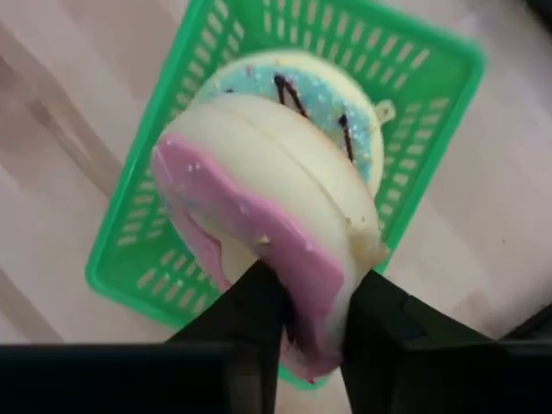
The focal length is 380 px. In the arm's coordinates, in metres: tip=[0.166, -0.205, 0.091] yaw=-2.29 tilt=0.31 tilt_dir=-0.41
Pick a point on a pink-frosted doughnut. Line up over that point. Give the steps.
Pink-frosted doughnut: pixel (267, 219)
Going straight down, the gripper lands at: (310, 267)
Error right in the image ≈ -0.009 m
Error up in the image ≈ 0.018 m
Image right, in the arm's axes = (cos(yaw), sin(yaw)) = (cos(-2.29), sin(-2.29)) = (-0.659, -0.752)
Image up, in the arm's axes = (-sin(yaw), cos(yaw)) = (0.752, -0.659)
Move = error right * image right + error up * image up = -0.009 * (-0.659, -0.752) + 0.018 * (0.752, -0.659) = (0.019, -0.005) m
Target = tip + move = (0.166, -0.205) + (0.019, -0.005) = (0.185, -0.210) m
Distance to move = sqrt(0.019^2 + (-0.005)^2) = 0.01965 m
Already lined up (within 0.02 m)? 0.01965 < 0.02, so yes
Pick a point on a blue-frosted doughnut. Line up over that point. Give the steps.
Blue-frosted doughnut: pixel (289, 85)
Going straight down, the gripper lands at: (310, 267)
Error right in the image ≈ -0.009 m
Error up in the image ≈ 0.062 m
Image right, in the arm's axes = (cos(yaw), sin(yaw)) = (cos(-2.29), sin(-2.29)) = (-0.659, -0.752)
Image up, in the arm's axes = (-sin(yaw), cos(yaw)) = (0.752, -0.659)
Move = error right * image right + error up * image up = -0.009 * (-0.659, -0.752) + 0.062 * (0.752, -0.659) = (0.053, -0.034) m
Target = tip + move = (0.166, -0.205) + (0.053, -0.034) = (0.219, -0.239) m
Distance to move = sqrt(0.053^2 + (-0.034)^2) = 0.063 m
Already lined up (within 0.02 m)? 0.063 >= 0.02, so no
